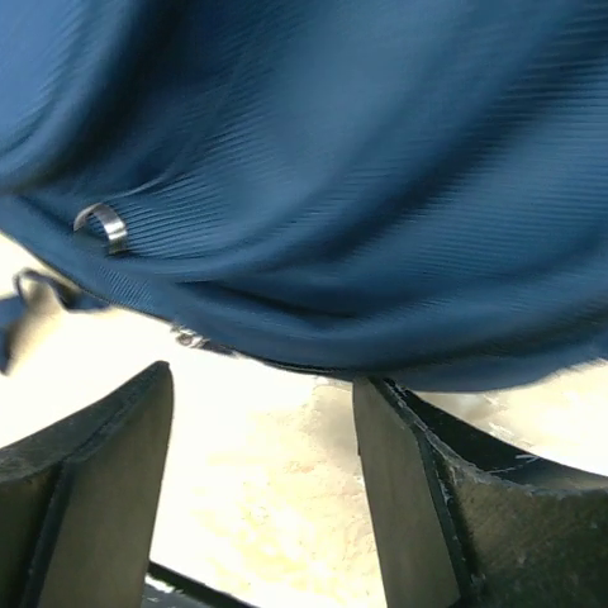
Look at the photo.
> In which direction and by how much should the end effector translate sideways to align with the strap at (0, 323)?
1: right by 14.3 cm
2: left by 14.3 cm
2
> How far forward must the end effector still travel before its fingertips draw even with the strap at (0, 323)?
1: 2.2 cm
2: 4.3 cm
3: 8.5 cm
3
